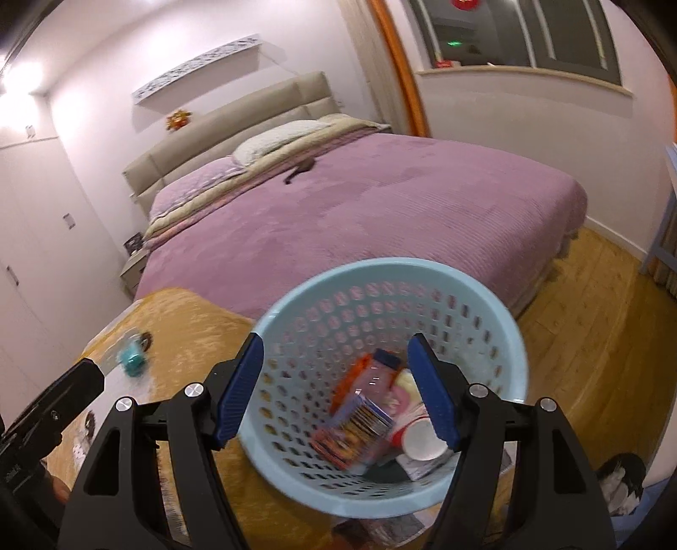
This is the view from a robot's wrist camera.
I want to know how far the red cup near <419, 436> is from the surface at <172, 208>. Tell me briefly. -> That's roughly 1.701 m.
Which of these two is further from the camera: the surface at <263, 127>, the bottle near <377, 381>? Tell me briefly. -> The surface at <263, 127>, I'd say.
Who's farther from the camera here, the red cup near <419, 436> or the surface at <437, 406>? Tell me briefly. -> The red cup near <419, 436> is farther.
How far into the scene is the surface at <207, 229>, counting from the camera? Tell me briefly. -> It's 1.169 m away.
